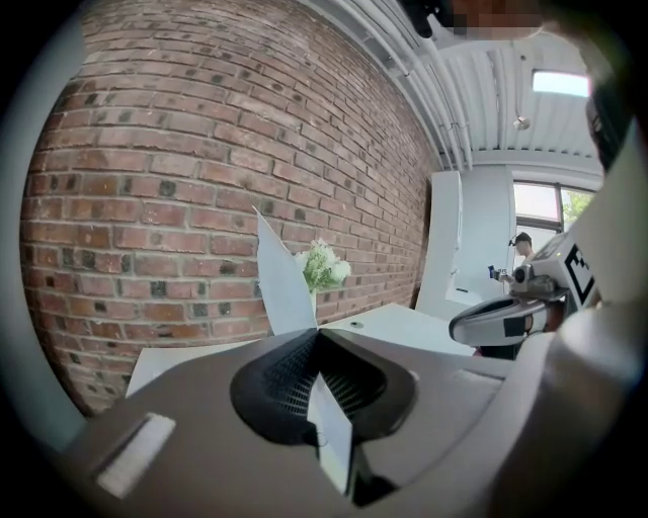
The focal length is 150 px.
* **the point at <327, 164> vs the sheet near <281, 288> farther:** the point at <327, 164>
* **Euclidean the sheet near <281, 288>–the point at <200, 277>:** 320 millimeters
* **closer to camera (the point at <267, 151> vs the point at <200, 277>):** the point at <200, 277>
* **depth gap the point at <396, 135> vs the point at <297, 127>:** 394 millimeters
* **estimated depth of the point at <227, 317>:** 364 millimeters
* **camera range to the point at <372, 346>:** 75 millimeters
